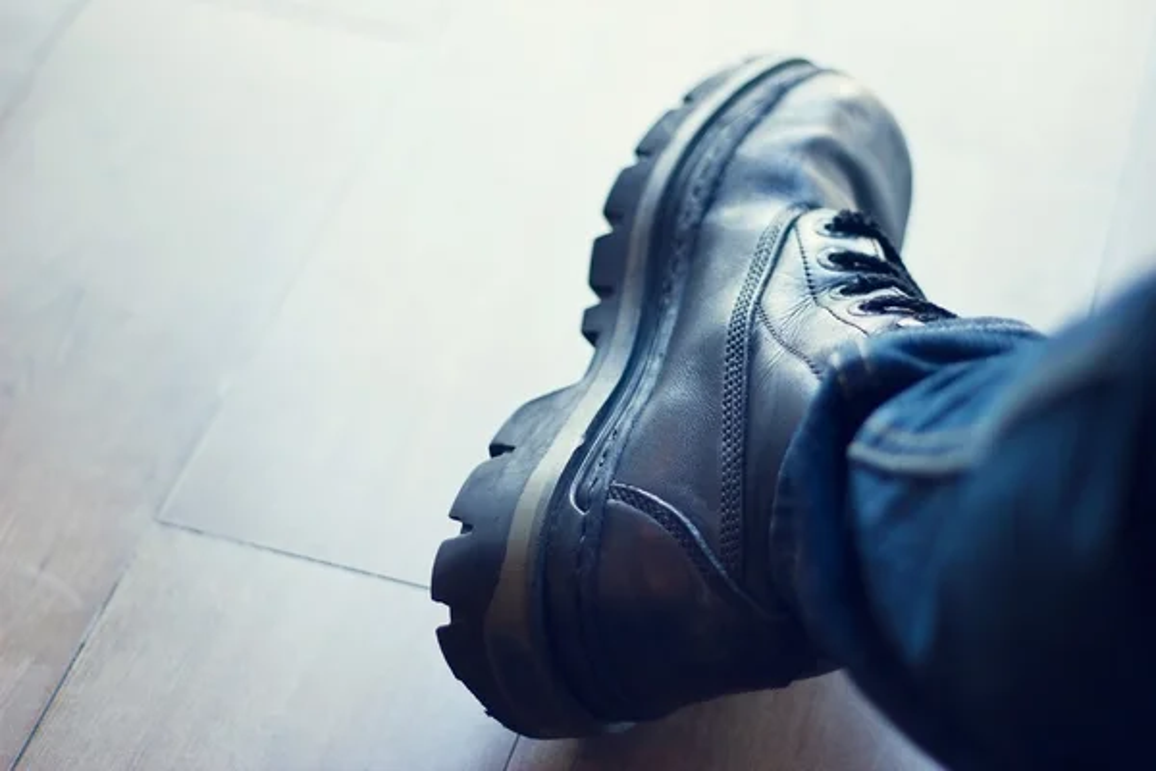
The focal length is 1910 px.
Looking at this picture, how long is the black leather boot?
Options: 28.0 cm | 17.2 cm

28.0 cm

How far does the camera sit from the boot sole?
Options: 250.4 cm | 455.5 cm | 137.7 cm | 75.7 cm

75.7 cm

